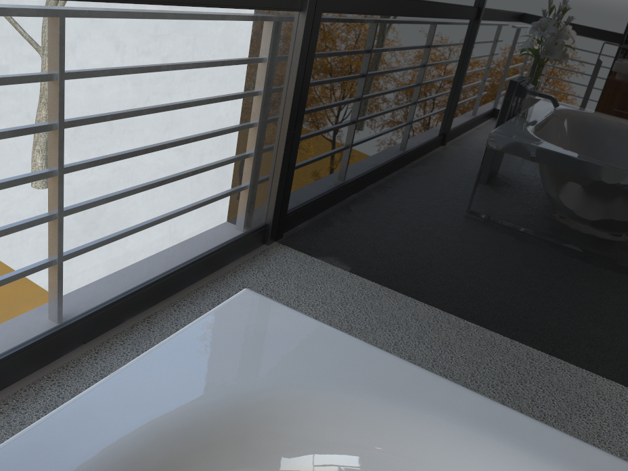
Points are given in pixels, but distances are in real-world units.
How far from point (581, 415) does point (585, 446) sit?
1024 mm

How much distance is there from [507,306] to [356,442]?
4.70 ft

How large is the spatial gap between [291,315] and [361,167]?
126 cm

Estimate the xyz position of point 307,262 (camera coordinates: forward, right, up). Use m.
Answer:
(2.59, -0.03, -0.12)

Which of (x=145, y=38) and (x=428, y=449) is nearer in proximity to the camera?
(x=428, y=449)

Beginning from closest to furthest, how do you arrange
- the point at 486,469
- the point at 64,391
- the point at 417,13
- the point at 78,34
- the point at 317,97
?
1. the point at 486,469
2. the point at 64,391
3. the point at 417,13
4. the point at 317,97
5. the point at 78,34

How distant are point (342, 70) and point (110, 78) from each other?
139 cm

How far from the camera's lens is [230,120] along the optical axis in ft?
12.6

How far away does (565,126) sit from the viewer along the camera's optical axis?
6.55ft

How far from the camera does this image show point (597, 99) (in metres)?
1.93

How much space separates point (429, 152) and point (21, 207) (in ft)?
6.19

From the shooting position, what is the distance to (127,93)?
10.5 ft

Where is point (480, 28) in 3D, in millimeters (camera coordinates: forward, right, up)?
(2036, 570, 707)

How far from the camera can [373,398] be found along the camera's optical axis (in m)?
1.06

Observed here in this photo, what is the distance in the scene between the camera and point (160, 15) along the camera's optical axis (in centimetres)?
467

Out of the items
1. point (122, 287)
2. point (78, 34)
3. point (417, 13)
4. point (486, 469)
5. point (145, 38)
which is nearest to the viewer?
point (486, 469)

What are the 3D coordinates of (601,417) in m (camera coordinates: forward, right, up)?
(1.96, 0.95, -0.60)

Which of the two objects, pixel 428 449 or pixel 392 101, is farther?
pixel 392 101

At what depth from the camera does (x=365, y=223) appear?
2.47m

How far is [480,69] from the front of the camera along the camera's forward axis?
2074 mm

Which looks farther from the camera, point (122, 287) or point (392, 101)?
point (122, 287)

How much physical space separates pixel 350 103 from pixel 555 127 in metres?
0.76

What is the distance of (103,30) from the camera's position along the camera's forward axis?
3016 mm
